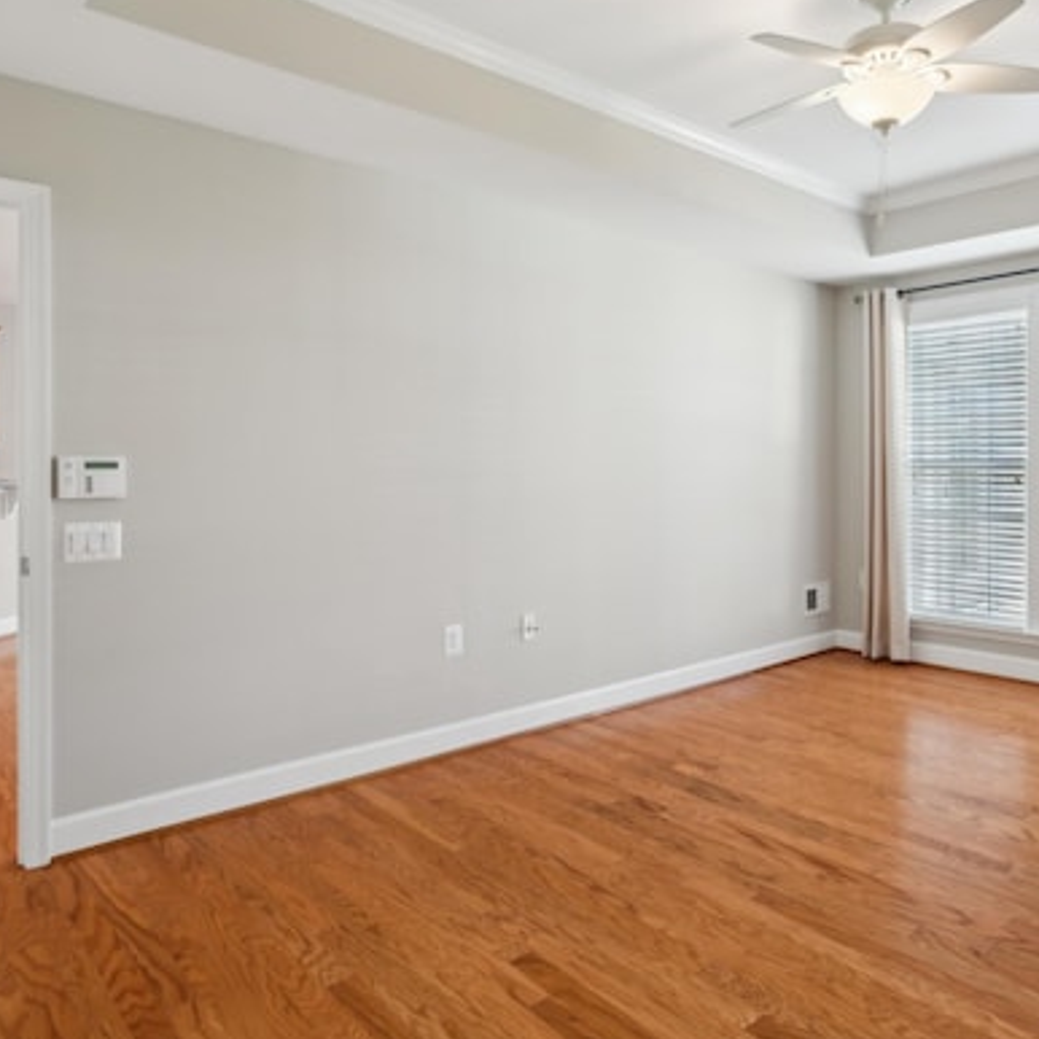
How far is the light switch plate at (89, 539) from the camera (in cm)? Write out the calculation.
Endpoints: (62, 542), (123, 542)
True size ~ 20.3 cm
Size in the image = 123 - 62 = 61 px
Focal length ~ 880 px
Depth = focal length * true size / size in the image = 880 * 20.3 / 61 = 292.9 cm
